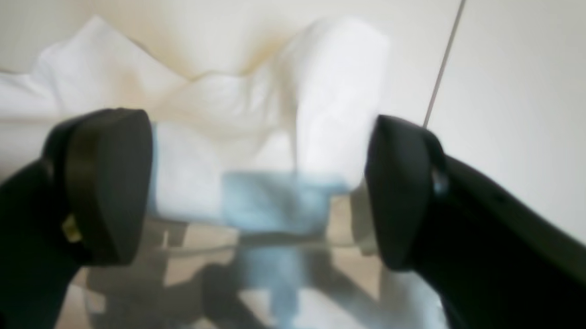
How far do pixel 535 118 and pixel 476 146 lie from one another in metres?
0.029

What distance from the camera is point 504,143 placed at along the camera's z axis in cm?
17.9

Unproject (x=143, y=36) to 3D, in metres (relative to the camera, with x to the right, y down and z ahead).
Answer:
(-0.076, -0.066, 0.178)

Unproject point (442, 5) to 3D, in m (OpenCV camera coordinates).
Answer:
(0.068, -0.074, 0.177)

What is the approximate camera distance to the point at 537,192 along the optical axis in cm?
17.9

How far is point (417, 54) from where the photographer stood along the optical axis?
178mm

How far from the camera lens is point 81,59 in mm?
174

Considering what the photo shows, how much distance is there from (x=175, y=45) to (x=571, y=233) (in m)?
0.207

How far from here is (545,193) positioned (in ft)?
0.588

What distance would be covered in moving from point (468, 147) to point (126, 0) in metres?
0.182

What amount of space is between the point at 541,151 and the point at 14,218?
20.2 centimetres

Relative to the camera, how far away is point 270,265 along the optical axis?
17.4 cm

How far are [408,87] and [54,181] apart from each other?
0.510 ft

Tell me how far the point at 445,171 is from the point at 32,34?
0.685ft

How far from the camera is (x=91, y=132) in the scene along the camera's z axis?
7.1 cm

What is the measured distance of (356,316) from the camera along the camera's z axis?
17.6 centimetres

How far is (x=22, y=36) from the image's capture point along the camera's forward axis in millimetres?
178

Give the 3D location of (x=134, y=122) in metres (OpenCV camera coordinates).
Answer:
(-0.040, -0.011, 0.087)
